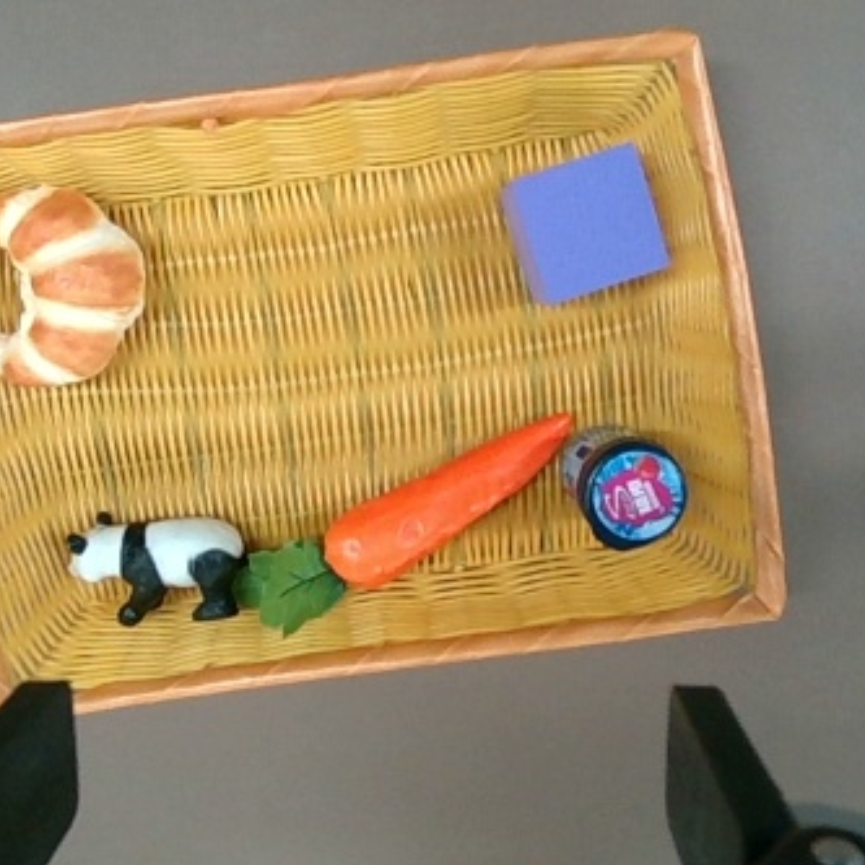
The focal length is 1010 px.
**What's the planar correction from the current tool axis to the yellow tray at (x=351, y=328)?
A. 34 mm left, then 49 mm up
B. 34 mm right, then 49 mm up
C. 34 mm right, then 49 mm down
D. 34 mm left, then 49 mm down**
A

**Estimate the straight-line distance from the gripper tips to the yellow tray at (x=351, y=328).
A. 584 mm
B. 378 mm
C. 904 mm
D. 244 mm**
B

